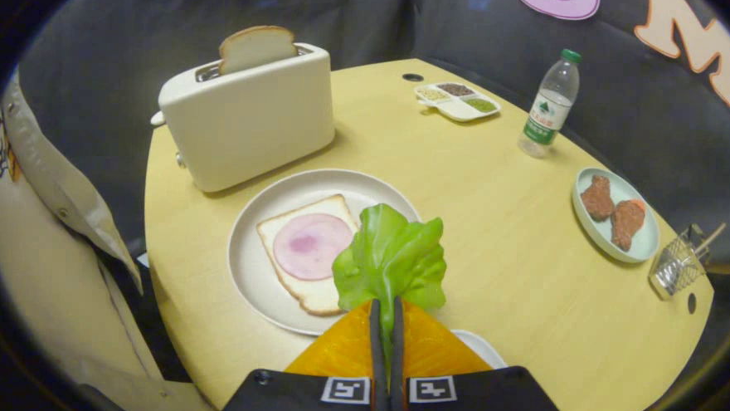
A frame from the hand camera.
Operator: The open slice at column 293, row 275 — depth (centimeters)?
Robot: about 23.8cm
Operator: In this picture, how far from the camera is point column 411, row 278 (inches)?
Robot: about 5.9in
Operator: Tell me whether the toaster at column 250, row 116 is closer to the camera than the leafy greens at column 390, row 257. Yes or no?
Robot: no
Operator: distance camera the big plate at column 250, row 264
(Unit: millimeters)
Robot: about 259mm
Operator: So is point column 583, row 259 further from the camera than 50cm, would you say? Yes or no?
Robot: no
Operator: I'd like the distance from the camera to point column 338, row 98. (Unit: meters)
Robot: about 0.535m
